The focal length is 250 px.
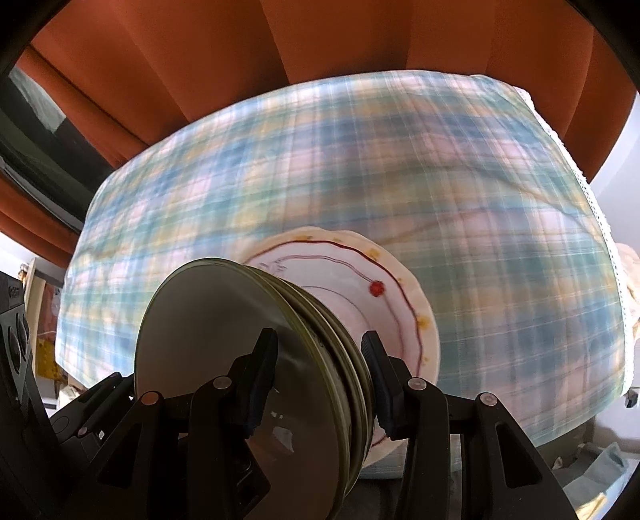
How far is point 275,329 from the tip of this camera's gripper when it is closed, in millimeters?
31

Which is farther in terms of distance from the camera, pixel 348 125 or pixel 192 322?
pixel 348 125

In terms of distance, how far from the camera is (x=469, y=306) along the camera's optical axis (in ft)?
0.635

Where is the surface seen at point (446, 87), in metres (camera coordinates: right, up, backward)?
(0.231, 0.338, -0.302)

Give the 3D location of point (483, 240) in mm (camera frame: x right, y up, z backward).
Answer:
(168, 34, -208)

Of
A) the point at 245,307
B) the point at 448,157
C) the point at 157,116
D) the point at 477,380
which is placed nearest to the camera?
the point at 245,307

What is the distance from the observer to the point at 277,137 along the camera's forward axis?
33.7cm

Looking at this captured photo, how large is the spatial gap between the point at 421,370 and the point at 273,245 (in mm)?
158

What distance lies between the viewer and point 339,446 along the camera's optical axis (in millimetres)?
63

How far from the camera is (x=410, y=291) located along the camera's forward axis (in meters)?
0.170

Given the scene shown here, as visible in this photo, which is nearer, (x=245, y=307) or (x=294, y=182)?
(x=245, y=307)

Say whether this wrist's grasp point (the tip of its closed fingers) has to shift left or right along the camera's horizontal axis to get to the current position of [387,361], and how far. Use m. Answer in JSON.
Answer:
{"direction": "right", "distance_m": 0.025}

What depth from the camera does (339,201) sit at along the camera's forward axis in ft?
0.869

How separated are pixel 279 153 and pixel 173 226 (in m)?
0.194

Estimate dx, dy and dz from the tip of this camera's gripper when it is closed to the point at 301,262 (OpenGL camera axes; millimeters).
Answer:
(-14, 46, -69)

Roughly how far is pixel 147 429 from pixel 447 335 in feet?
0.713

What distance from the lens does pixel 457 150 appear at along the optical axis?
254 millimetres

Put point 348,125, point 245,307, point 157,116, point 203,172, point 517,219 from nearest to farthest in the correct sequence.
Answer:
point 245,307, point 517,219, point 348,125, point 203,172, point 157,116

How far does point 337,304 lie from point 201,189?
0.939 feet

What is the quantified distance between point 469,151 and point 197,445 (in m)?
0.371

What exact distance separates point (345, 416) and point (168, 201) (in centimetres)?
42.5

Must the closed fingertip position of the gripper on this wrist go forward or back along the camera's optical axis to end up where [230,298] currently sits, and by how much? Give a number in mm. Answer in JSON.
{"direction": "back", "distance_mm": 19}

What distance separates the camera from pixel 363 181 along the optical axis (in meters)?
0.267

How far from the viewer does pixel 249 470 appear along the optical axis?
5.6 cm

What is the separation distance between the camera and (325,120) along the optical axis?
32.8 centimetres

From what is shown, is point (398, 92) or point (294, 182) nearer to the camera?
point (294, 182)

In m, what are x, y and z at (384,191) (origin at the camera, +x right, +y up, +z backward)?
(0.074, 0.091, -0.255)
